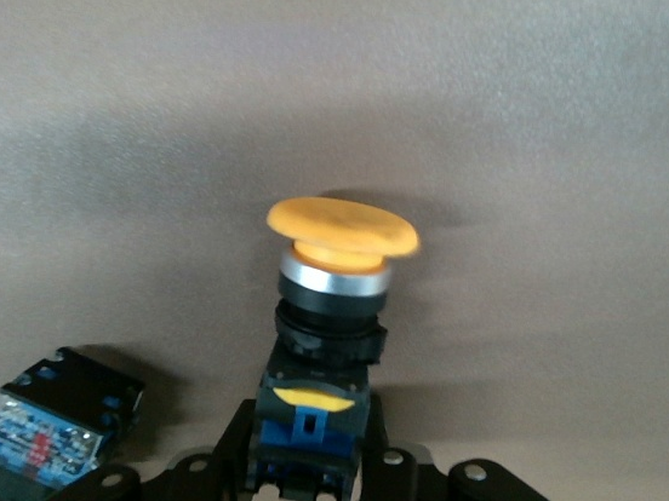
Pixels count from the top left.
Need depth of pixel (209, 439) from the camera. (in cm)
16.7 cm.
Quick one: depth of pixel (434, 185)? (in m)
0.135 m.
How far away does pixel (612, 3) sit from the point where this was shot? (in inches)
4.7 in.
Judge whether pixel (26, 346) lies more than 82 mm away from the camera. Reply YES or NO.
YES.
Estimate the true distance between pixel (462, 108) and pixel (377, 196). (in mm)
34 mm.
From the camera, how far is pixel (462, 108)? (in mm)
129 mm.
